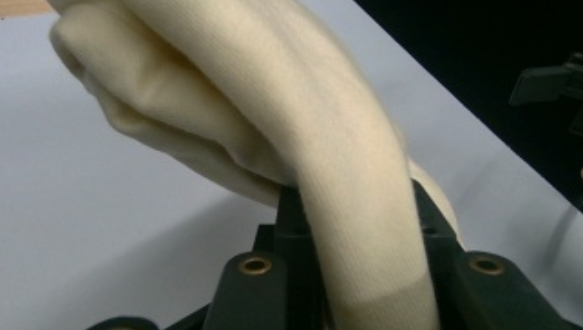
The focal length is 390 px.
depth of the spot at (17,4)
33.4cm
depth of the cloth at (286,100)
7.4cm
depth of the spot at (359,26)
50.8cm
